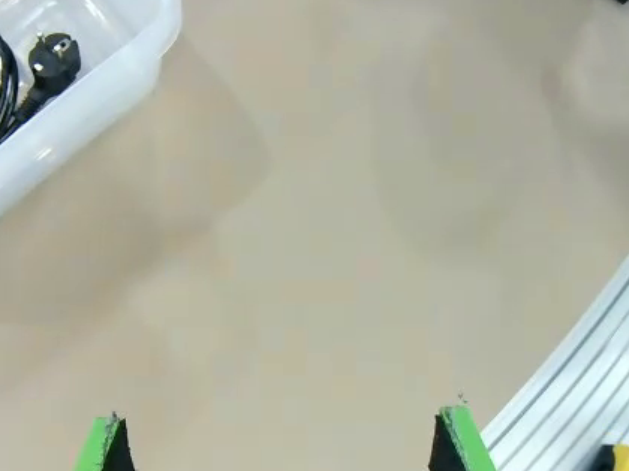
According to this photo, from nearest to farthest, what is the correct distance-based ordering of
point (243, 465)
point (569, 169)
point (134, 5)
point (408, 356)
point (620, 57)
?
point (134, 5) < point (243, 465) < point (408, 356) < point (569, 169) < point (620, 57)

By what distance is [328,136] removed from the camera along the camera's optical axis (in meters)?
0.413

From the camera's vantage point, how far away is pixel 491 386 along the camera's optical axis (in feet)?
1.357

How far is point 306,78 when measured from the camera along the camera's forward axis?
1.366 ft

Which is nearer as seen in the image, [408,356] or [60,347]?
[60,347]

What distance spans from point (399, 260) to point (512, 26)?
25.8cm

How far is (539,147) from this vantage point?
45.2 cm

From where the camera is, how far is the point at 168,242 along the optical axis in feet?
1.241

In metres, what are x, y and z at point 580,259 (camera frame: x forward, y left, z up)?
(0.447, -0.238, -0.017)

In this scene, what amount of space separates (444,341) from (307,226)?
13.9 cm

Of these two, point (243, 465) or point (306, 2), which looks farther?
point (306, 2)

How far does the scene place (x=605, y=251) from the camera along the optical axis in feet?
1.490

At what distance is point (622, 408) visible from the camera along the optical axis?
1.983ft

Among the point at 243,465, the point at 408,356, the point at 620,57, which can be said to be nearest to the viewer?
the point at 243,465

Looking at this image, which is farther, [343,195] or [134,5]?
[343,195]

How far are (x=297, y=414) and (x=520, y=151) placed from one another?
0.946ft

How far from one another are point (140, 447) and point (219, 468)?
6.0cm

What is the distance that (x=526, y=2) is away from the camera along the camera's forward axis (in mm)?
475

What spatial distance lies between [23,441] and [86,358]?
0.083m

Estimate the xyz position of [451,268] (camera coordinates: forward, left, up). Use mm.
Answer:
(419, -108, -25)

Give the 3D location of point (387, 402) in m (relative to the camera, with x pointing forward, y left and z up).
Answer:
(0.394, -0.056, -0.126)

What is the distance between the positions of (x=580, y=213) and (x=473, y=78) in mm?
153

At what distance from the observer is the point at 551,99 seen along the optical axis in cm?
46.3
